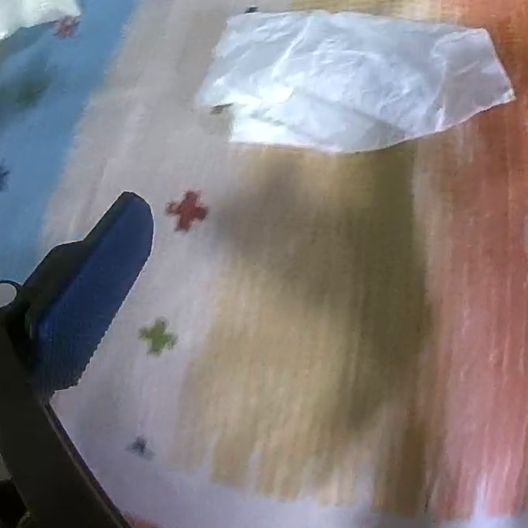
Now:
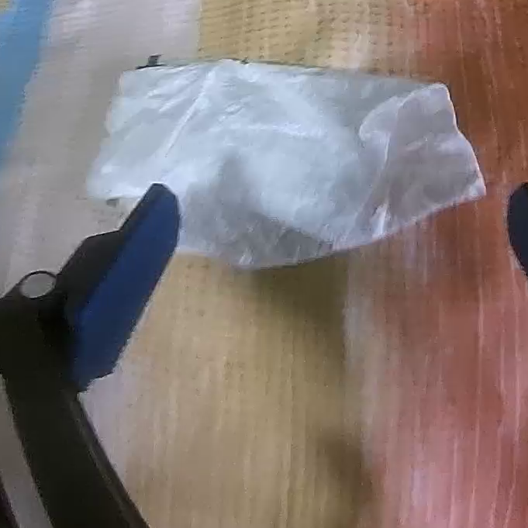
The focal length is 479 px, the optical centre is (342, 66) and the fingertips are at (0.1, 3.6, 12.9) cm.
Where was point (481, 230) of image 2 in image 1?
[510, 128]
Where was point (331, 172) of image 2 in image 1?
[405, 83]
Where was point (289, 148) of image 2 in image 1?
[375, 66]
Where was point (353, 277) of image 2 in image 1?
[420, 157]
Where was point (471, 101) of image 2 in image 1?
[503, 49]
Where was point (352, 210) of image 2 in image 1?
[420, 109]
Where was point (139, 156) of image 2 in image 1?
[251, 71]
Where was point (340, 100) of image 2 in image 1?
[413, 36]
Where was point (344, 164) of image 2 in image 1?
[415, 79]
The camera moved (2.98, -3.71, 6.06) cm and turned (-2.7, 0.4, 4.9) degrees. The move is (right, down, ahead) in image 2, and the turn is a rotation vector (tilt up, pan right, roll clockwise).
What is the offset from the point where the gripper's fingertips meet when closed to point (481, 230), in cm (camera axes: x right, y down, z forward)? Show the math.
In image 1: (510, 128)
Lens distortion: large, but it has little effect on this depth
Without the rotation = (510, 128) rotated by (2.7, -0.4, -4.9) degrees = (509, 91)
Parallax in y = 91 − 230 = -139 px
Pixels from centre = 91 − 66 = 25 px
Depth = (focal length × move down − pixels from centre × move ahead) ÷ parallax = (479 × (-3.71) − 25 × 6.06) ÷ (-139) = (-1777.09 − 151.5) ÷ (-139) = -1928.59 ÷ (-139) = 13.9 cm
Right of the camera ≈ 4.4 cm
Down from the camera ≈ 5.2 cm
Offset = (right, down, depth) − fingertips = (4.4, 5.2, 13.9) − (0.1, 3.6, 12.9) = (4.3, 1.6, 1.0) cm
Between the fingers? maybe
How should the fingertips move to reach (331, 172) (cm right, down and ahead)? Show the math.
In image 1: (405, 83)
Lens distortion: small
Without the rotation = (405, 83) rotated by (2.7, -0.4, -4.9) degrees = (402, 55)
Parallax in y = 55 − 172 = -117 px
Pixels from centre = 55 − 66 = -11 px
Depth = (focal length × move down − pixels from centre × move ahead) ÷ parallax = (479 × (-3.71) − (-11) × 6.06) ÷ (-117) = (-1777.09 − (-66.66)) ÷ (-117) = -1710.43 ÷ (-117) = 14.6 cm
Right of the camera = (x − centre x) × depth ÷ focal length = (331 − 342) × 14.6 ÷ 479 = -0.3 cm
Down from the camera = (y − centre y) × depth ÷ focal length = (172 − 66) × 14.6 ÷ 479 = 3.2 cm
Offset = (right, down, depth) − fingertips = (-0.3, 3.2, 14.6) − (0.1, 3.6, 12.9) = (-0.4, -0.4, 1.7) cm
Between the fingers? no
